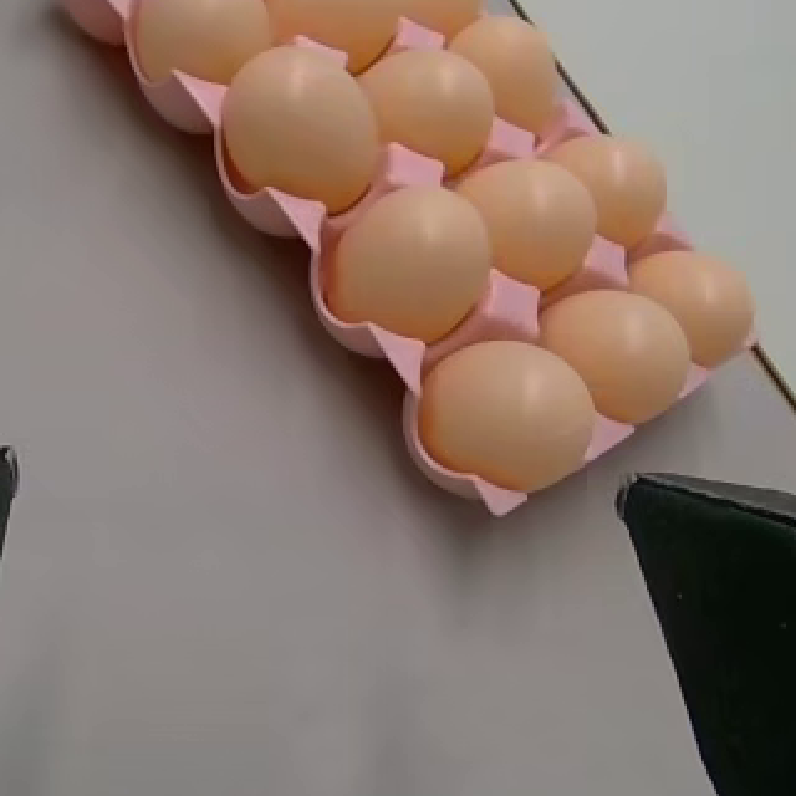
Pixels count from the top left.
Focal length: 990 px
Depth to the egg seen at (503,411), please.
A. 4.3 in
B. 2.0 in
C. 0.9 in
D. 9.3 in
D
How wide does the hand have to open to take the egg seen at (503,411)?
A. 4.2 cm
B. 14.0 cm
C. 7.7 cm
A
